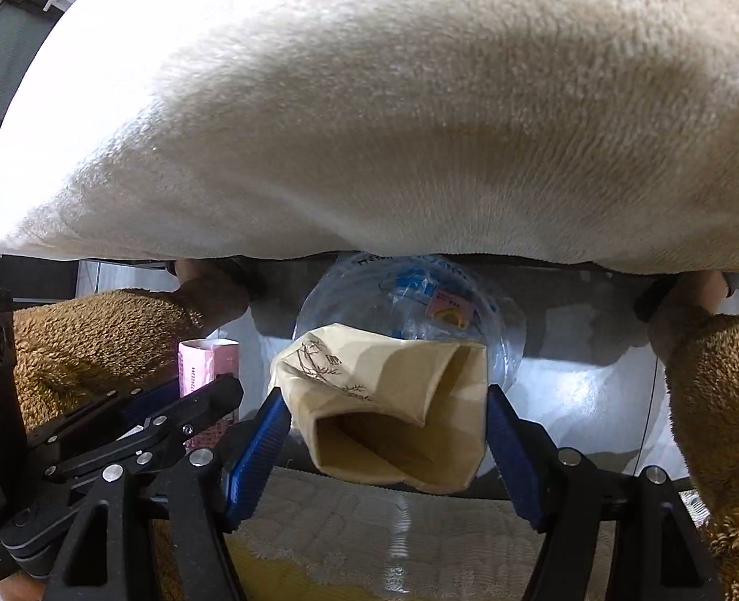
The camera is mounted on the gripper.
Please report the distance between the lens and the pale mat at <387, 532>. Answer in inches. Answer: 10.9 inches
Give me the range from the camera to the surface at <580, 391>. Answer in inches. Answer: 15.2 inches
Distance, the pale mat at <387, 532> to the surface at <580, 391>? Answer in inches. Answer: 12.7 inches
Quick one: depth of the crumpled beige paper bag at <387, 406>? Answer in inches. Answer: 3.9 inches
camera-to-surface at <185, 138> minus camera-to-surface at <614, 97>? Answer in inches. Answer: 1.2 inches
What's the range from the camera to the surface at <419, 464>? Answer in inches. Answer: 3.9 inches
